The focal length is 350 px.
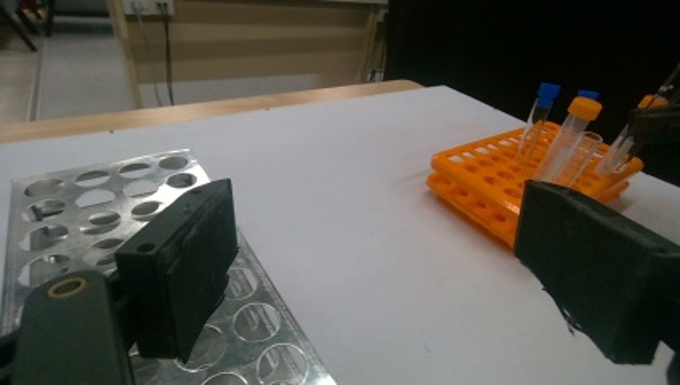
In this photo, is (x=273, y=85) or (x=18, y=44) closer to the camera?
(x=273, y=85)

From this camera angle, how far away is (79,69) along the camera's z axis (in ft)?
8.000

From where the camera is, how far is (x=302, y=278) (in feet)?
0.861

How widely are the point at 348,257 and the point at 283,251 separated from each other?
0.054 metres

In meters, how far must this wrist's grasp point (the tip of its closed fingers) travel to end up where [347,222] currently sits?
0.214

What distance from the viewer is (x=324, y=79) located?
1.932 metres

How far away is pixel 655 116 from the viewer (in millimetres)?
277

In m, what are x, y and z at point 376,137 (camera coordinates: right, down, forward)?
(0.050, -0.077, 0.481)

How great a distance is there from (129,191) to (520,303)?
287 mm

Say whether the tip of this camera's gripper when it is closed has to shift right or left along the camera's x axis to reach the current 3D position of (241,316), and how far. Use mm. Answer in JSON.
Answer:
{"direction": "left", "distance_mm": 52}

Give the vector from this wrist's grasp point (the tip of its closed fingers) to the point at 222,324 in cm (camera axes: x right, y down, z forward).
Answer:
(-5.9, 5.4, 3.5)

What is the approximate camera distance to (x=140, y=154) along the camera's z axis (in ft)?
1.223

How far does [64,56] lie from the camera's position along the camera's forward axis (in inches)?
103.77

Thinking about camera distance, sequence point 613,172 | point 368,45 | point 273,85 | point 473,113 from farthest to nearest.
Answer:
1. point 273,85
2. point 368,45
3. point 473,113
4. point 613,172

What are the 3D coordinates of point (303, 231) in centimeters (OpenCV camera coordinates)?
(-3.1, 3.4, 30.6)

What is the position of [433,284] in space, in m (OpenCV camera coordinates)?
(0.074, 0.073, 0.275)

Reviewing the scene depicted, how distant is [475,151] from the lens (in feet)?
1.209

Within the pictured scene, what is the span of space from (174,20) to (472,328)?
1588mm

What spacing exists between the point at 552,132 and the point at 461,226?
215mm

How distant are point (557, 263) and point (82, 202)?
22.5 cm

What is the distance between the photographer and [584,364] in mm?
232

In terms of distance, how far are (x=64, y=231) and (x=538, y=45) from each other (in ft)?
4.413

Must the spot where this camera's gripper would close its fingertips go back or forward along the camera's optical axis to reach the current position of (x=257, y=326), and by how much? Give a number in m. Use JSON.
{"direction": "forward", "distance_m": 0.036}

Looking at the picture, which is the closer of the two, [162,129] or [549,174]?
[549,174]

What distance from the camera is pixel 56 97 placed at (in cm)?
204.0

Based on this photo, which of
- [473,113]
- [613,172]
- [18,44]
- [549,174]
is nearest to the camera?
[549,174]

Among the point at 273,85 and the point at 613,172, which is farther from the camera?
the point at 273,85
